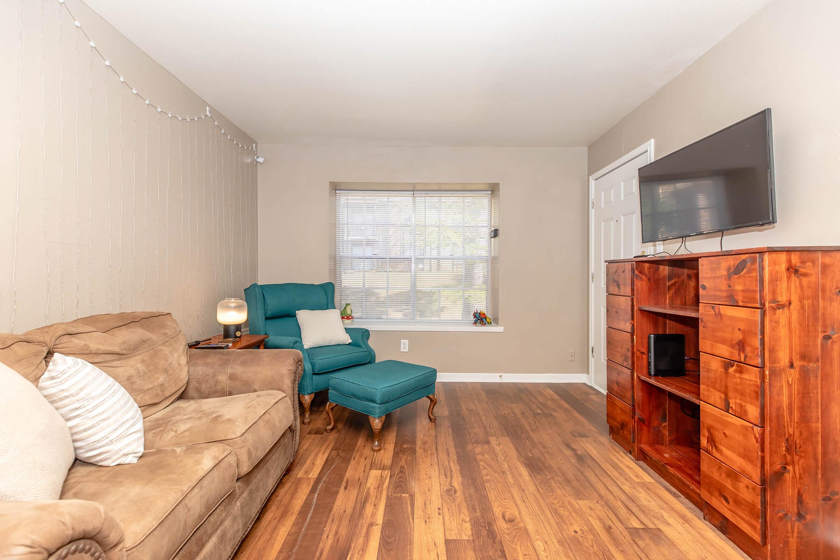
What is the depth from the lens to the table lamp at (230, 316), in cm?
288.5
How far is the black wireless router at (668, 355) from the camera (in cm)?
230.1
